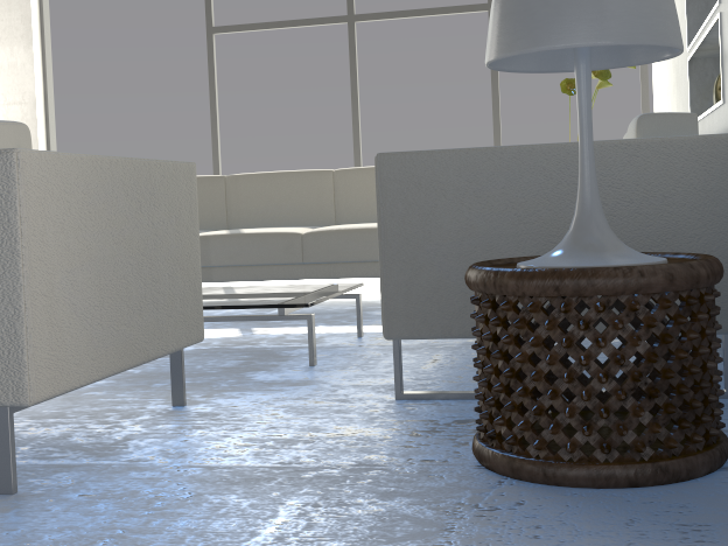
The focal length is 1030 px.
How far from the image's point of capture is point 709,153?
2241 millimetres

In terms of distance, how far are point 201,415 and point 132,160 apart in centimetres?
63

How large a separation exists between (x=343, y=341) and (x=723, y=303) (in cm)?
160

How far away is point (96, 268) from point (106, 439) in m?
0.42

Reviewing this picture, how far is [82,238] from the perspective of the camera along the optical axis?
1944mm

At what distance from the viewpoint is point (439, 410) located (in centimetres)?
235

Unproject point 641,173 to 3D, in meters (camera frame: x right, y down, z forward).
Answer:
(0.61, -0.22, 2.28)

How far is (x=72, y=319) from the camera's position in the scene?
190 cm

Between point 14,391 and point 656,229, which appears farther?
point 656,229

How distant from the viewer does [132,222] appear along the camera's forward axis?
2.16 metres

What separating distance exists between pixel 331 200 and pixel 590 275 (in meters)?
3.54

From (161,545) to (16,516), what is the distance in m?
0.32

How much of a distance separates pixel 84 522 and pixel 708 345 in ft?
3.47

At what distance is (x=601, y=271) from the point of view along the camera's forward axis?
5.39ft

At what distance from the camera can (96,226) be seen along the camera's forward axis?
1998 mm

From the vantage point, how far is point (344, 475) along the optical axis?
5.99ft

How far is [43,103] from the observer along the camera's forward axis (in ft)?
24.5

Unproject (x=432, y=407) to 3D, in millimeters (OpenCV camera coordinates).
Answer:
(156, 307, 2381)

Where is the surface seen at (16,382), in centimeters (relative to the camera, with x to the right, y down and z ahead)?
(-59, 18, 176)

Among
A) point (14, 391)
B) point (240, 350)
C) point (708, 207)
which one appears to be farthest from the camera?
point (240, 350)

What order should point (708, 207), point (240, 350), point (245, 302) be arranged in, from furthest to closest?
point (240, 350)
point (245, 302)
point (708, 207)

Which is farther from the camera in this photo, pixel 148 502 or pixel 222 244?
pixel 222 244

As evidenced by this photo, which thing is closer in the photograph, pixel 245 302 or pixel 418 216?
pixel 418 216
